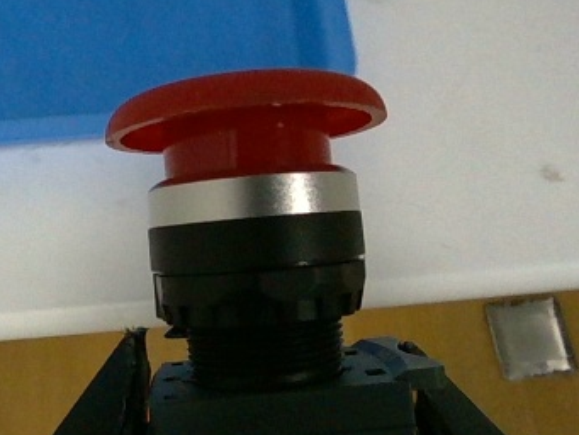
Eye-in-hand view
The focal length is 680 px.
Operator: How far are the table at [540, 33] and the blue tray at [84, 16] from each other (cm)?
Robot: 26.0 cm
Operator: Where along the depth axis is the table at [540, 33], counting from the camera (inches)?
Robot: 15.7 in
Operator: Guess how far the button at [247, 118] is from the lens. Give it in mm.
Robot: 83 mm
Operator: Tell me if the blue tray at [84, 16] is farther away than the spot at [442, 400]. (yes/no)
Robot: yes
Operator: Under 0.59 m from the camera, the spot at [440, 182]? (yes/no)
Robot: yes
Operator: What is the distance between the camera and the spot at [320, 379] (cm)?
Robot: 8.5 cm
